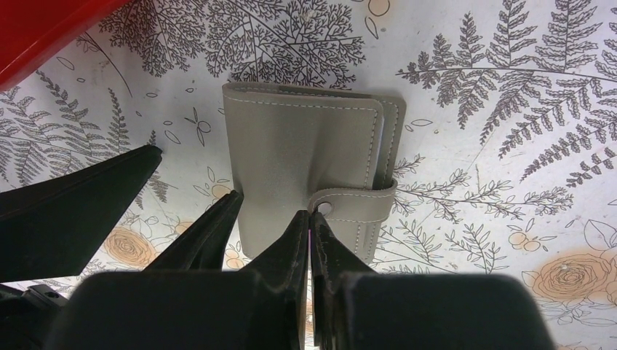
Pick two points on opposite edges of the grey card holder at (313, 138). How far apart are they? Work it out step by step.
Physical size ≈ 8.0 cm
Edge pixels: (232, 169), (391, 175)
Size in pixels = √((391 − 232)² + (175 − 169)²) = 159 px
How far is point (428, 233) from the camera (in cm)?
18.1
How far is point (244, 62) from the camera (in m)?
0.142
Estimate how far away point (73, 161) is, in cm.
18.8
